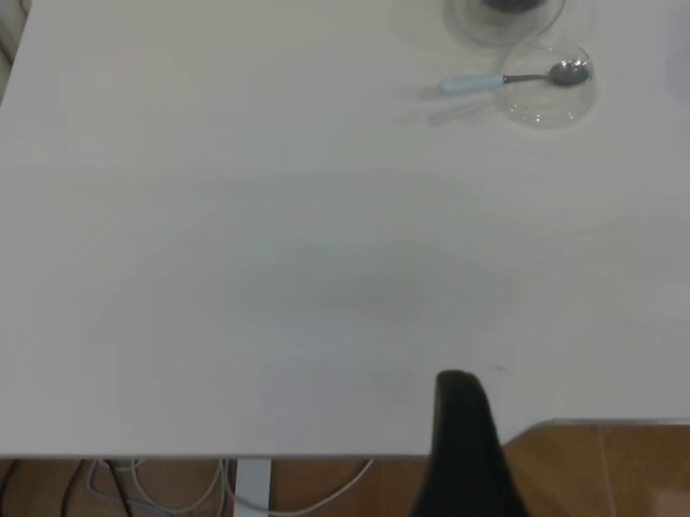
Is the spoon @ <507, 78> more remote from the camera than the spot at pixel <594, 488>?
No.

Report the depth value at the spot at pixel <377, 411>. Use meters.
About 0.467 m.

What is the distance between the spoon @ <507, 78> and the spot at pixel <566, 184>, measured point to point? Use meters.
About 0.113 m.

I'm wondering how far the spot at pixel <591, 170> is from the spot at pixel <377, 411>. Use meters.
About 0.264 m.

